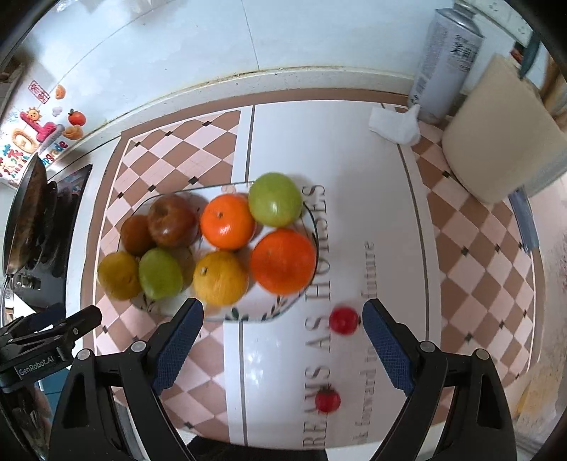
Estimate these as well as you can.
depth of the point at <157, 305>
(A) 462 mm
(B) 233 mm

B

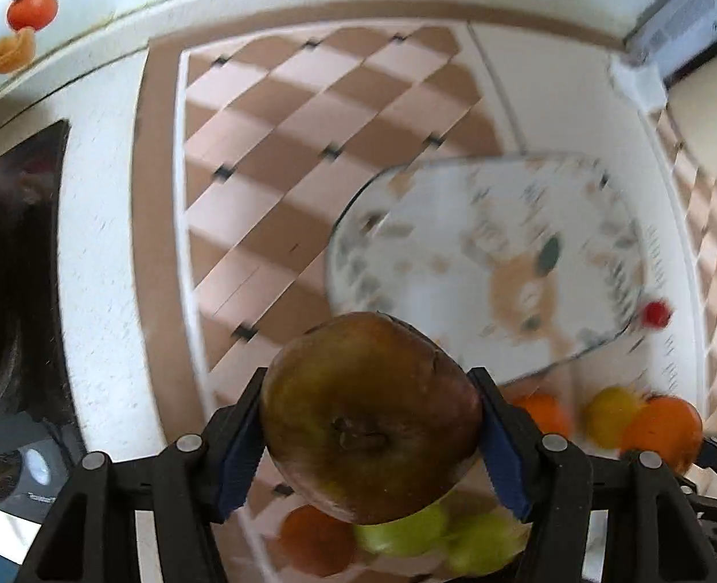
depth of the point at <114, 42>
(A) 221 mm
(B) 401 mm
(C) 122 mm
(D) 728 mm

A

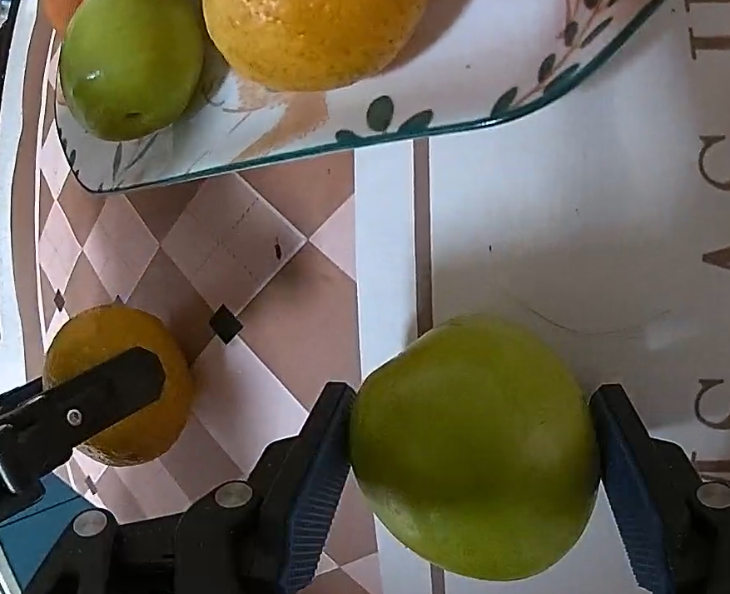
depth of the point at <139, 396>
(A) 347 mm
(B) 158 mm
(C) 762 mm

B

